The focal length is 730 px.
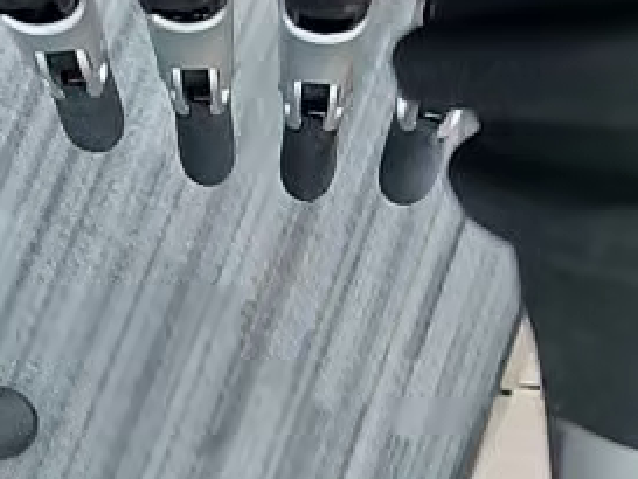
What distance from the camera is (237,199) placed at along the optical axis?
2.234ft

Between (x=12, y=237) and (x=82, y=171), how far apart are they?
8.2 cm

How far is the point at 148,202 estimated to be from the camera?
64.6 cm

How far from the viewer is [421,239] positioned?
75.3 centimetres

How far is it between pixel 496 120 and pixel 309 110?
0.11m

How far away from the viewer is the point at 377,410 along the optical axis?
70.6cm

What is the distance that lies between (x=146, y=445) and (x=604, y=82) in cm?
61.0

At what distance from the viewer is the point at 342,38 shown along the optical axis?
0.496ft

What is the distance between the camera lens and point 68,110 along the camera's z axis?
16.2cm

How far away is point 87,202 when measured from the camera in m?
0.62

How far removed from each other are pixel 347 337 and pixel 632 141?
65.8 centimetres

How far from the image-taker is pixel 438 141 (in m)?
0.16

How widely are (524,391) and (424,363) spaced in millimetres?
101

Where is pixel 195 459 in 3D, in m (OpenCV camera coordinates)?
(-0.111, 0.194, 0.625)

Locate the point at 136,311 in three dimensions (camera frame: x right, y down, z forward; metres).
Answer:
(-0.160, 0.062, 0.625)

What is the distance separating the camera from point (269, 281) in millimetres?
681

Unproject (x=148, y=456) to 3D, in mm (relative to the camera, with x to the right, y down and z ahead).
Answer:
(-150, 188, 608)
